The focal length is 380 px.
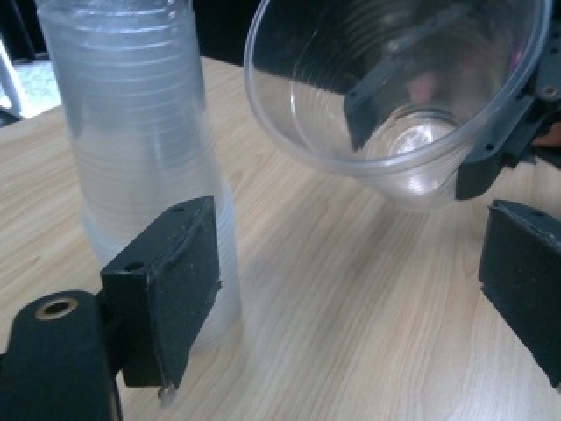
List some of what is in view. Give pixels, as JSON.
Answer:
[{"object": "single clear cup", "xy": [383, 88]}]

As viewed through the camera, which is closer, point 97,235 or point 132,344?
point 132,344

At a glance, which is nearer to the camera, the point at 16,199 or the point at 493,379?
the point at 493,379

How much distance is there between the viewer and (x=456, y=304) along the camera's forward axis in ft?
0.854

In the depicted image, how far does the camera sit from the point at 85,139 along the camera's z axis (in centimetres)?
14.9

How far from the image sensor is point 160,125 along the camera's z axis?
14.7cm

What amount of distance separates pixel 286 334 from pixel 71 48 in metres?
0.188

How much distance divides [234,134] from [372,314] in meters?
0.262

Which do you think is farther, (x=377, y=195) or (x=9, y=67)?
(x=9, y=67)

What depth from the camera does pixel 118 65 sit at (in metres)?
0.131

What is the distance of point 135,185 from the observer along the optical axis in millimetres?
156

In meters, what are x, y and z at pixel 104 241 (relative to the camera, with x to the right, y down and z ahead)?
(-0.077, 0.014, 0.176)

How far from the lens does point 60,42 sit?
5.09 inches

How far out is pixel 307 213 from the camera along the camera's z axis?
33.3 centimetres

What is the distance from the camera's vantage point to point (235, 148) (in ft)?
1.348

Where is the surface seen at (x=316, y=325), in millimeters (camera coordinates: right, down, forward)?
(24, 75, 248)

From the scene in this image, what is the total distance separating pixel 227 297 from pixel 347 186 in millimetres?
184

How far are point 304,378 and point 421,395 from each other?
69 mm
